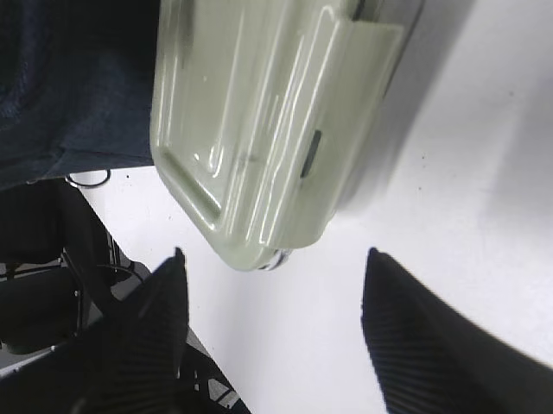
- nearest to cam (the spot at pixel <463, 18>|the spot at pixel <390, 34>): The spot at pixel <390, 34>
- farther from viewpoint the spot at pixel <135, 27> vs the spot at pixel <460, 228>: The spot at pixel <135, 27>
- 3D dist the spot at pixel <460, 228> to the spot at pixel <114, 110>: 0.172 m
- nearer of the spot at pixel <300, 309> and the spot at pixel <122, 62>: The spot at pixel <122, 62>
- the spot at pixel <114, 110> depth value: 0.218 m
